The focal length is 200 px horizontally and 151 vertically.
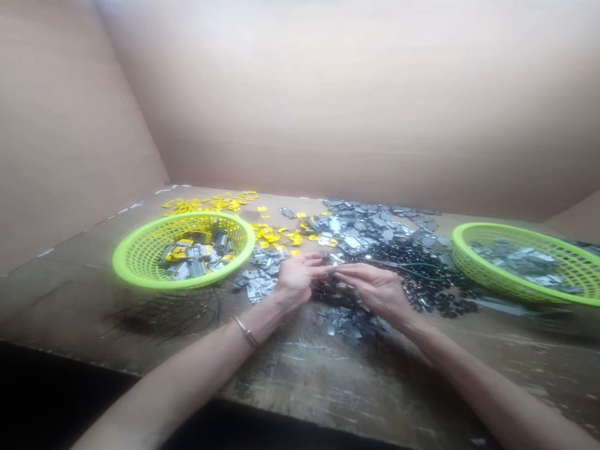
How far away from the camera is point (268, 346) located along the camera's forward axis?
26.9 cm

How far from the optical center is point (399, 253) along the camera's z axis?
45.2cm

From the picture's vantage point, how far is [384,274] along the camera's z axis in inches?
10.84

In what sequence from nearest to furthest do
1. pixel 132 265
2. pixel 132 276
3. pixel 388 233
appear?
pixel 132 276, pixel 132 265, pixel 388 233

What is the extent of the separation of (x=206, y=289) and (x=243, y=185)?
475 mm

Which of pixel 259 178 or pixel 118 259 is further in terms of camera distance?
pixel 259 178

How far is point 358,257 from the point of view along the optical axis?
42.9 cm

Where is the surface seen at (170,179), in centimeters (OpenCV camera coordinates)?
(-46.4, -21.6, 65.2)

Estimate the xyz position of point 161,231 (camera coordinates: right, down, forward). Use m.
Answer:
(-0.281, 0.016, 0.369)

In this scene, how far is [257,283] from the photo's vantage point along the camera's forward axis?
34.5 centimetres

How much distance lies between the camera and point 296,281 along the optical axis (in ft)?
0.880

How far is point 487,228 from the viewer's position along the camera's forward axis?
49.8 cm

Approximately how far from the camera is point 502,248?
0.484 m

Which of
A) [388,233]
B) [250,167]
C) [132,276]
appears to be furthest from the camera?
[250,167]

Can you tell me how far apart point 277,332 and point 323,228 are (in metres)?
0.300

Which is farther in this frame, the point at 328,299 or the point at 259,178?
the point at 259,178

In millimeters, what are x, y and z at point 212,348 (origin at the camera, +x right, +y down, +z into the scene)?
(-98, 183, 211)

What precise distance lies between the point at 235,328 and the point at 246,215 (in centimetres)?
37.8

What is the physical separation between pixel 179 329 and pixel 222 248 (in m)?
0.186

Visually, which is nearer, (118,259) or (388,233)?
(118,259)

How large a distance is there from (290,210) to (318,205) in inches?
4.07

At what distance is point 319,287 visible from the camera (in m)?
0.362

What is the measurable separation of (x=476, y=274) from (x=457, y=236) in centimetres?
9.4
